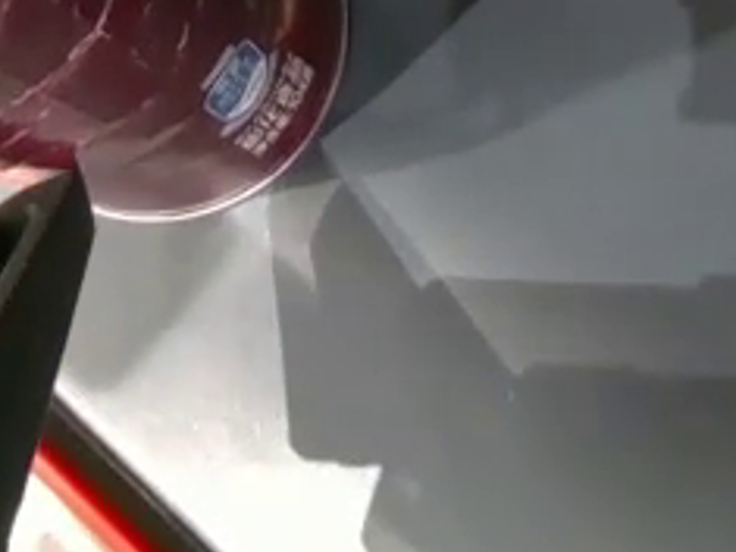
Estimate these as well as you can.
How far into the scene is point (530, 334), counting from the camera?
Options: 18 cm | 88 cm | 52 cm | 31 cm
18 cm
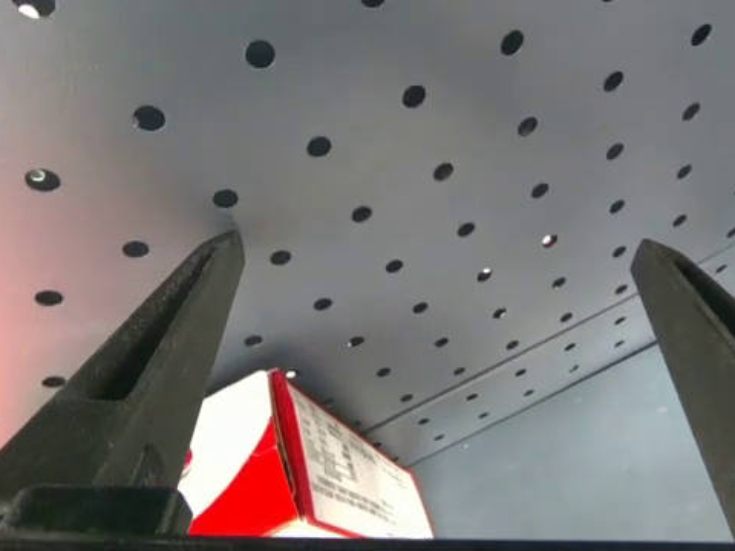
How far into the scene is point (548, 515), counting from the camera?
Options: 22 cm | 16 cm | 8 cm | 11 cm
22 cm
